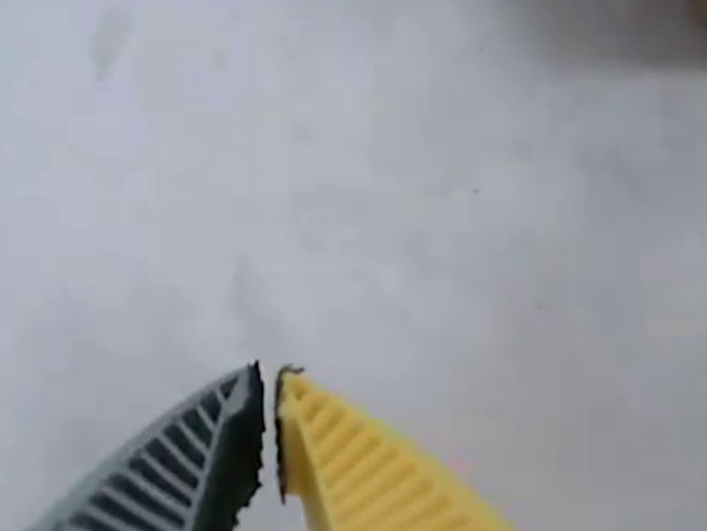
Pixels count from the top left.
Prompt: Which of the spot at pixel (84, 506) and the spot at pixel (663, 352) is the camera farther from? Tell me briefly.
Response: Looks like the spot at pixel (663, 352).

Prompt: Tell me the distance from the viewpoint to the spot at pixel (2, 206). Answer in centimeters. Tell me briefly.
Response: Close to 24.7 cm.

Prompt: Let me know the depth of the spot at pixel (165, 386). Answer in centimeters. Answer in a sentence.
Response: The depth is 19.9 cm.

Prompt: Please tell me the depth of the spot at pixel (348, 261) as seen from the camera. Answer in centimeters. Tell me briefly.
Response: 19.4 cm, roughly.

Prompt: Find out if the spot at pixel (634, 50) is farther than 39 cm from the camera
(yes/no)
Response: No

Prompt: Estimate depth: the spot at pixel (471, 480). Answer in centimeters. Answer in a sentence.
Response: It's about 16.5 cm away.

Prompt: Distance, the spot at pixel (471, 480) to the spot at pixel (165, 386), in centimeters? Tell me briefly.
Response: Looks like 8.3 cm.

